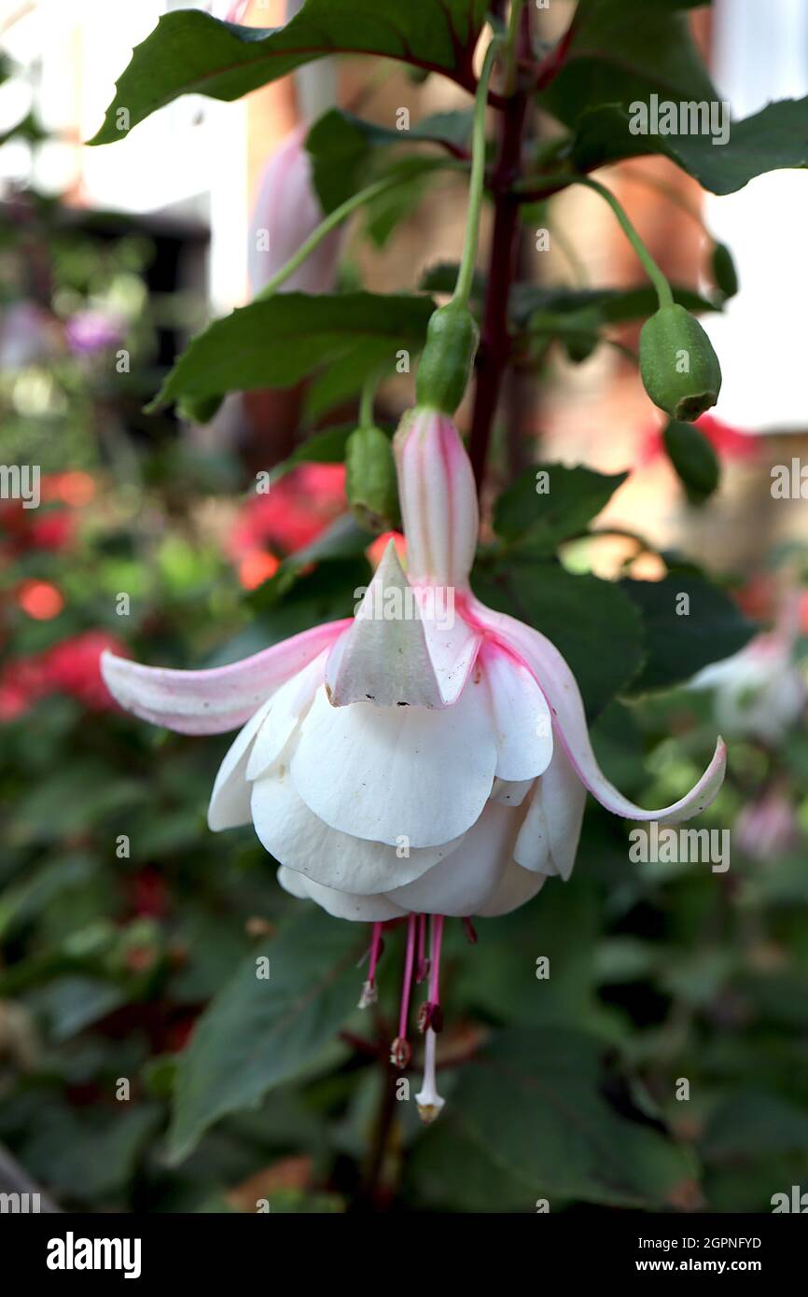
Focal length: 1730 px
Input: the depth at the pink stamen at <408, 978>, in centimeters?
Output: Roughly 21.4 centimeters
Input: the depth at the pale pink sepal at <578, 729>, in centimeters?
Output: Roughly 19.4 centimeters
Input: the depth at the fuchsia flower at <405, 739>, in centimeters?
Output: Roughly 19.1 centimeters
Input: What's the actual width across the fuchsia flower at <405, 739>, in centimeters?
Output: Roughly 7.8 centimeters
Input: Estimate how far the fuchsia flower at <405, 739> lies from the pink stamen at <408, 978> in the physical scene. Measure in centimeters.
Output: Roughly 3.8 centimeters
